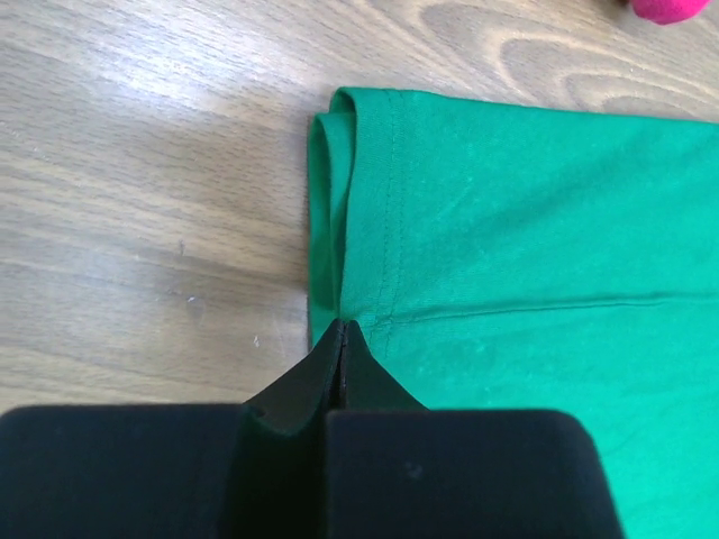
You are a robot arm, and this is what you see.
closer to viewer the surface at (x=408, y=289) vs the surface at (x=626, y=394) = surface at (x=408, y=289)
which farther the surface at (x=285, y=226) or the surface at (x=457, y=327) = surface at (x=457, y=327)
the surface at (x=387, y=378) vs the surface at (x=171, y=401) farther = surface at (x=171, y=401)
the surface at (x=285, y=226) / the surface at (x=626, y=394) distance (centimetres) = 21.7
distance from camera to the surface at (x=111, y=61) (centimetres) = 13.7
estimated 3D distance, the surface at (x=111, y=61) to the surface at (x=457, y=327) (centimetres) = 16.5
